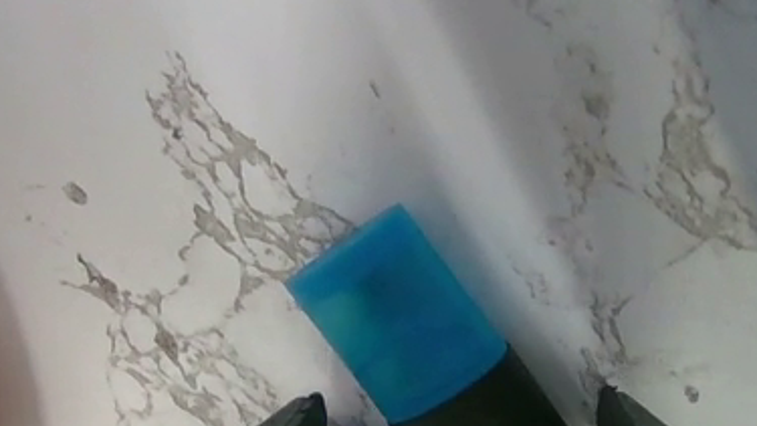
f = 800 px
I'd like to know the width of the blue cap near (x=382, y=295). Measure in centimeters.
Around 3.3 centimeters across.
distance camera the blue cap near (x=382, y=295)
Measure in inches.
About 5.3 inches from the camera.
